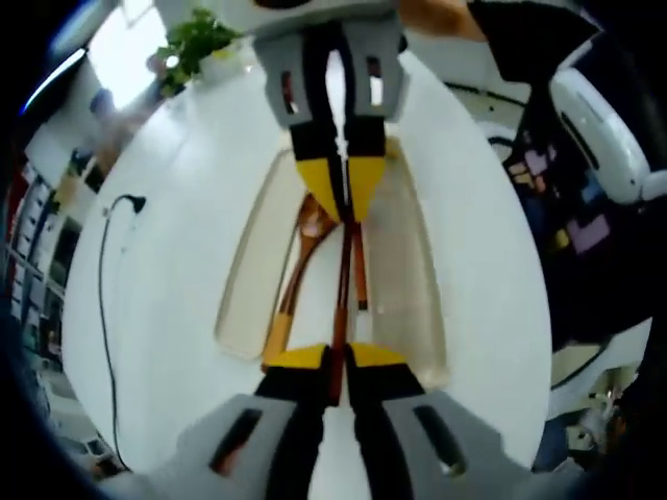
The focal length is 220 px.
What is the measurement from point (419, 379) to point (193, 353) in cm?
20.7

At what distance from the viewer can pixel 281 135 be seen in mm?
279

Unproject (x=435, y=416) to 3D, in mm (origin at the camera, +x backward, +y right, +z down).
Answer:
(-44, 28, 49)

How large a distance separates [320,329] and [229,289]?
9.6 cm

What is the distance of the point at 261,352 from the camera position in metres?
0.158

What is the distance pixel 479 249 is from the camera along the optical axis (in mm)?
173

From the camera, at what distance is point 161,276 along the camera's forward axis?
8.05 inches

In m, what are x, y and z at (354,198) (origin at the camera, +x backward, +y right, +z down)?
(-0.128, 0.009, -0.029)

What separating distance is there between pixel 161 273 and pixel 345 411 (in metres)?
0.260

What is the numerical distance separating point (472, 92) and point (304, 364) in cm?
259.3

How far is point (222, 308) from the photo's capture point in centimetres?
17.7

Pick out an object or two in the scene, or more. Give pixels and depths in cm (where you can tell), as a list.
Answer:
- white round table (156, 344)
- thin brown chopstick (342, 281)
- plant (198, 42)
- plug (137, 204)
- cream cutlery case (401, 281): 17.1 cm
- orange handle (281, 318): 16.3 cm

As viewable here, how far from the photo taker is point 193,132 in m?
0.357

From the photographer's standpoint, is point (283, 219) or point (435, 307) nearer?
point (435, 307)

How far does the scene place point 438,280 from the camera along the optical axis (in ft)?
0.547

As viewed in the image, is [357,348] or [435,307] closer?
[357,348]

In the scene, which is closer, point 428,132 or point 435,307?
point 435,307

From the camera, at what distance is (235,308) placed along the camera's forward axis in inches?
6.99
